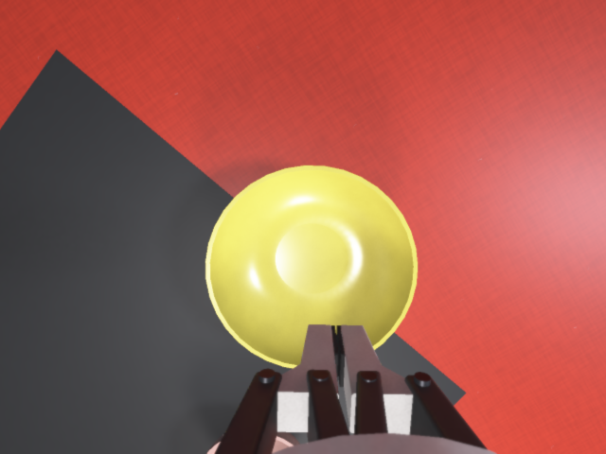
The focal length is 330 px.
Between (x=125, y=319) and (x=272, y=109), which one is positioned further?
(x=125, y=319)

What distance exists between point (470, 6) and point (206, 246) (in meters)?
0.277

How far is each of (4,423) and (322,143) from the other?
14.92 inches

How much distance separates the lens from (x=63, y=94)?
264 millimetres

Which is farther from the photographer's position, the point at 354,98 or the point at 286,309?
the point at 286,309

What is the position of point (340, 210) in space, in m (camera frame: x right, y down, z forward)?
(0.030, -0.013, 0.265)

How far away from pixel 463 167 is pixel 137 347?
0.316 meters

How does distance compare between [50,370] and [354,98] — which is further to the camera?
[50,370]

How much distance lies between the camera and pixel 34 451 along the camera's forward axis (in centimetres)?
31.5

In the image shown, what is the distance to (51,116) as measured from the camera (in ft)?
0.875

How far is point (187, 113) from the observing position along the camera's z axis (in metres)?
0.264

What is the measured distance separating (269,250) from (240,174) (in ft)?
0.216

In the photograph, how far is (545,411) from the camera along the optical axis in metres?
0.299

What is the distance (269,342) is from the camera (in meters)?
0.261

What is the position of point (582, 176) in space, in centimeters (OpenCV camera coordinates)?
(22.9, -4.1, 26.5)

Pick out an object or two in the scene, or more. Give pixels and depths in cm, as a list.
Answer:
- bowl (310, 261): 27.7 cm

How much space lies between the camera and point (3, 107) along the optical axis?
0.267 m

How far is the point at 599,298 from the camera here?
281 mm
